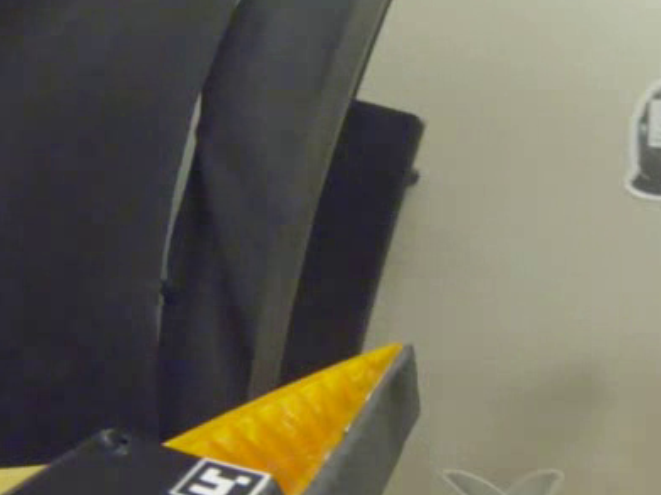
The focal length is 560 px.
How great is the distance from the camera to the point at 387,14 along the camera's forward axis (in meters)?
0.23

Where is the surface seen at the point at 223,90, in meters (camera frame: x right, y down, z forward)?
(-0.237, -0.346, 1.082)

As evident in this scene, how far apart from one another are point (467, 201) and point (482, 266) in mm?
29

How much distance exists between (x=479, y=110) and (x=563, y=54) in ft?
0.14

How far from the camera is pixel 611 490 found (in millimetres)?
183

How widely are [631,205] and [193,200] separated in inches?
39.91

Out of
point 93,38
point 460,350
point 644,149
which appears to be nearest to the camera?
point 644,149

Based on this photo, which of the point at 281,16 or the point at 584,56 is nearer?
the point at 584,56

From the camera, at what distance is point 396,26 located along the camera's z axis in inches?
8.81

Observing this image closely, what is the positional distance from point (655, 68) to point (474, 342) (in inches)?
5.58

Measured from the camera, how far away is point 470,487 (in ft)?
0.72

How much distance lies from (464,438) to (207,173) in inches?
37.77

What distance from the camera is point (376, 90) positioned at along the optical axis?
0.23 m

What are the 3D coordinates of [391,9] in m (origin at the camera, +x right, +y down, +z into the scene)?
(0.022, -0.121, 0.225)

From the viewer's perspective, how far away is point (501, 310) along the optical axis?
0.668ft

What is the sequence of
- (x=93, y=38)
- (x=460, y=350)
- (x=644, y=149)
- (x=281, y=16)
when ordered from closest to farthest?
(x=644, y=149) → (x=460, y=350) → (x=93, y=38) → (x=281, y=16)

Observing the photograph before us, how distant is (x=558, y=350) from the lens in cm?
19.2

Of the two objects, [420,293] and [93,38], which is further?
[93,38]

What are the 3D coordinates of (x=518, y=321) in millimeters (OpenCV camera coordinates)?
(70, 34, 200)

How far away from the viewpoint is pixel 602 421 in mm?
184

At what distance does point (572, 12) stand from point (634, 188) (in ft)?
0.28

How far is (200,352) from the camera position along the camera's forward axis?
1105 mm

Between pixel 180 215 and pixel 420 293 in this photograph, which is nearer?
pixel 420 293
